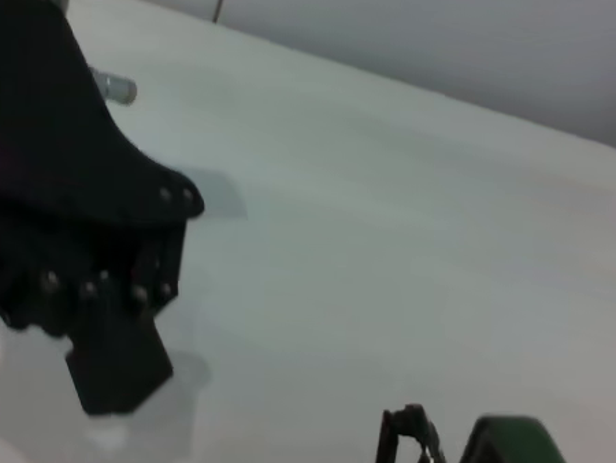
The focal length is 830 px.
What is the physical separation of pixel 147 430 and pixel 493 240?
0.333 metres

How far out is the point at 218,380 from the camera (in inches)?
14.67

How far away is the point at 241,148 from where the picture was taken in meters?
0.555

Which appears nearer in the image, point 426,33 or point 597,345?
point 597,345

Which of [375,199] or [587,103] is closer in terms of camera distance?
[375,199]

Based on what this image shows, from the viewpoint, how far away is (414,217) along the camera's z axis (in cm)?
57.2

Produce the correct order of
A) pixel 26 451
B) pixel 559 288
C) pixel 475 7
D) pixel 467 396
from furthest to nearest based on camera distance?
pixel 475 7 → pixel 559 288 → pixel 467 396 → pixel 26 451

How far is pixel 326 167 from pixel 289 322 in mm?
184

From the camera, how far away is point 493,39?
785 millimetres

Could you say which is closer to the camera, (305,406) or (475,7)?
(305,406)

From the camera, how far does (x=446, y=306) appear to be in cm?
49.6

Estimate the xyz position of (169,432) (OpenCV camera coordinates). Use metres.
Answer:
(-0.057, 0.083, 0.338)

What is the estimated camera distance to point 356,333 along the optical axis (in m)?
0.439

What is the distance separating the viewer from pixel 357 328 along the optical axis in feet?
1.457

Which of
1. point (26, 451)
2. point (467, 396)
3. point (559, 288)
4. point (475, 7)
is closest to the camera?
point (26, 451)

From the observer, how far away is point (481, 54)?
2.603 ft

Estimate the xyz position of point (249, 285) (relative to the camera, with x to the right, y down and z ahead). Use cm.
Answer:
(-3.1, 2.9, 43.7)

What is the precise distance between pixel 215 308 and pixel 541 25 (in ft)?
1.656

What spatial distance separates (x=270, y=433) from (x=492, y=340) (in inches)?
7.00

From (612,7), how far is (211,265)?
51.9 cm

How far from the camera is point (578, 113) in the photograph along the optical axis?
2.769ft

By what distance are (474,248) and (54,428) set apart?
13.14 inches

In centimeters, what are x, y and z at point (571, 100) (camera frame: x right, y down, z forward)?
(25.8, -12.8, 83.4)
